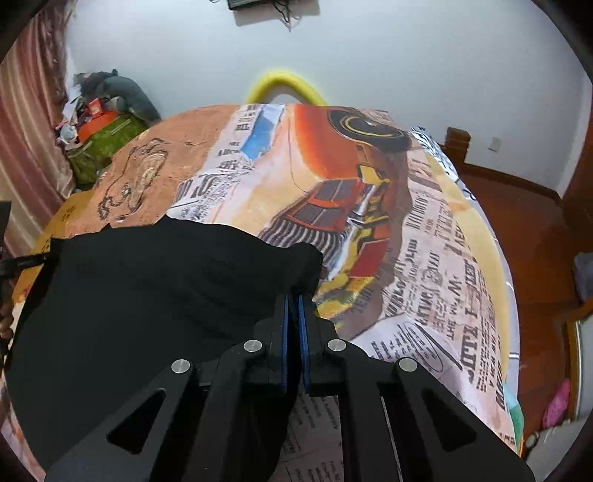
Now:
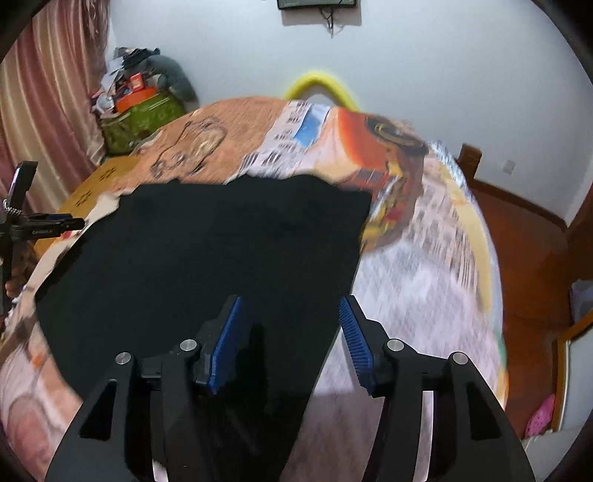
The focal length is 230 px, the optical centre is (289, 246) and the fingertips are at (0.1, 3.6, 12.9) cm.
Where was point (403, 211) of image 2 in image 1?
[386, 240]
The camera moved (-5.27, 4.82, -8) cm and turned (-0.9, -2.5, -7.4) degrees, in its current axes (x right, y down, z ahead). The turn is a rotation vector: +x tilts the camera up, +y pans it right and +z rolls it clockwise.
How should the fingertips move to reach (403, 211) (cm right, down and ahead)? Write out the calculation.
Match in image 1: (386, 240)
Lens distortion: too large to triangulate
Estimated depth ≈ 25.7 cm
Right of the camera ≈ 14.2 cm
Down from the camera ≈ -4.4 cm
Offset = (right, down, depth) - fingertips = (14.2, -4.4, 25.7) - (0.1, 3.6, 12.9) = (14.1, -8.0, 12.8) cm
Between the fingers? no
